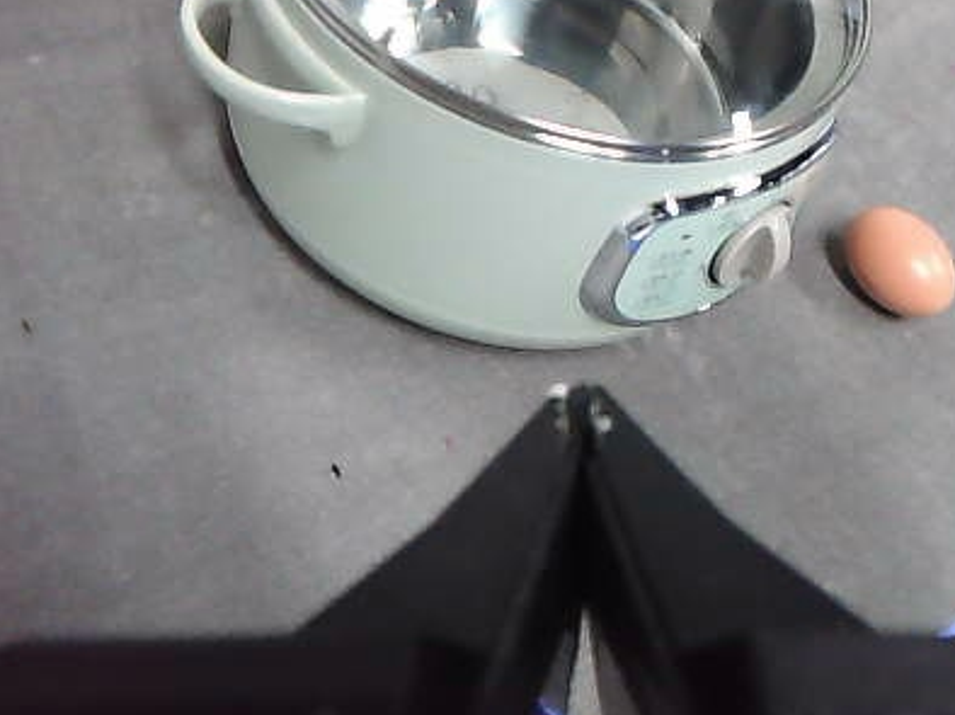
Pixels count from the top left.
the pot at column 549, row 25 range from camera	53.4 cm.
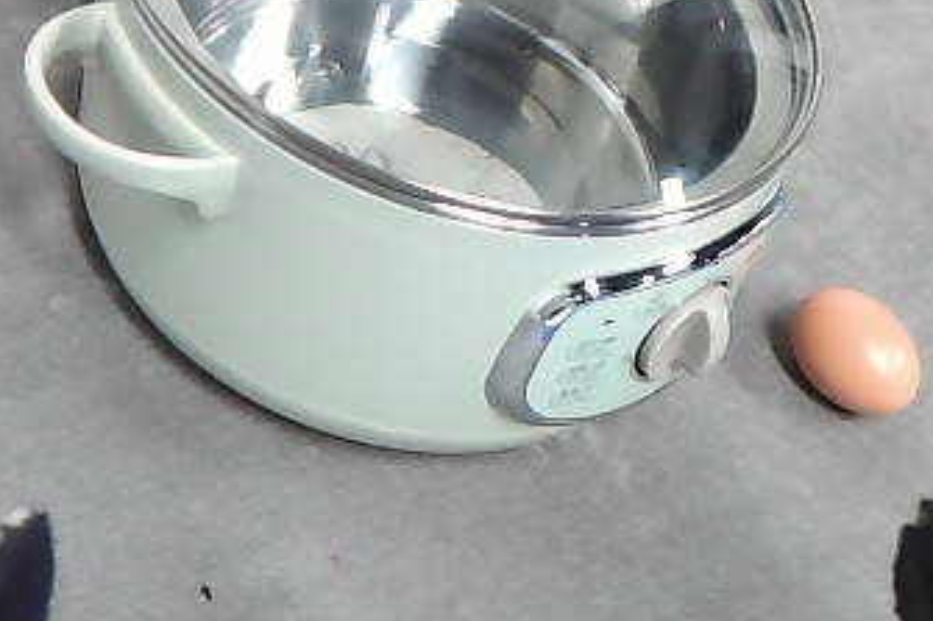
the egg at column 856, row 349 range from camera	50.4 cm.
